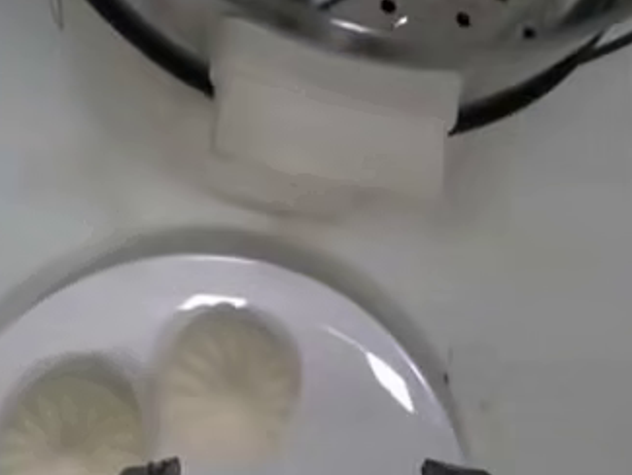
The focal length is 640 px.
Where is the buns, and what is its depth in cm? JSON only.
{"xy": [230, 378], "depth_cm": 37.6}
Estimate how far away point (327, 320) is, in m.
0.385
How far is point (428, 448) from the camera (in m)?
0.388
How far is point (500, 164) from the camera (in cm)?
43.8
